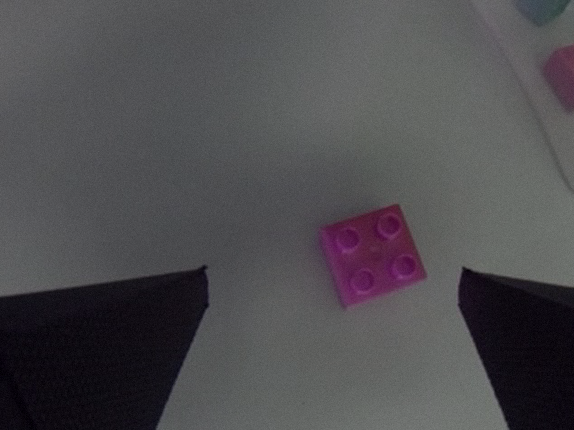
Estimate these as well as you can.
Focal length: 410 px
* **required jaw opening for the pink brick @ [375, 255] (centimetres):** 3.3
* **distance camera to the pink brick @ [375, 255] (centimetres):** 14.8
